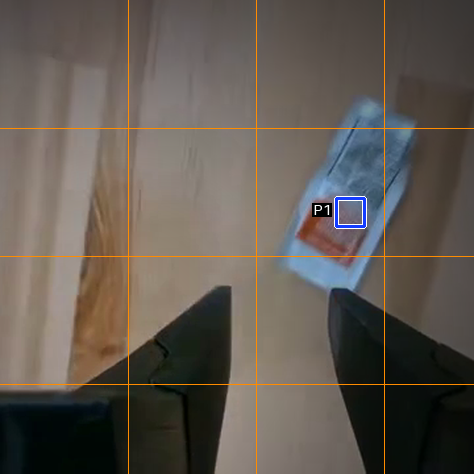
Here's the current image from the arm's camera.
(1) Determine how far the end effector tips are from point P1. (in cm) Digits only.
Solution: 4.8
